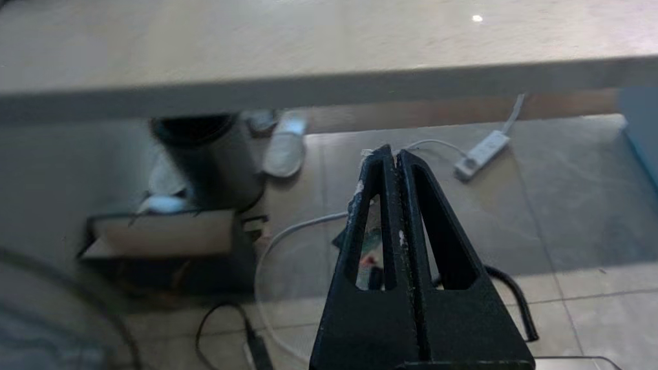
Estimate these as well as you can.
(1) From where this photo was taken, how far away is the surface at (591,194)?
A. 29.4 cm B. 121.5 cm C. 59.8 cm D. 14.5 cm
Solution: B. 121.5 cm
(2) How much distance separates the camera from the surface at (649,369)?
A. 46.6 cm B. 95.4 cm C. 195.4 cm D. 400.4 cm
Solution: B. 95.4 cm
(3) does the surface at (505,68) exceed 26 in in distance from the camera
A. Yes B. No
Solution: B. No
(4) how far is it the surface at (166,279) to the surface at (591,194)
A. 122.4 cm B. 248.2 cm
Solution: A. 122.4 cm
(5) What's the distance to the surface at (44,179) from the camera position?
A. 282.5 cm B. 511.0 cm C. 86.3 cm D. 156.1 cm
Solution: C. 86.3 cm
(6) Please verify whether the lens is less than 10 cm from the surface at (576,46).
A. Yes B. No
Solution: B. No
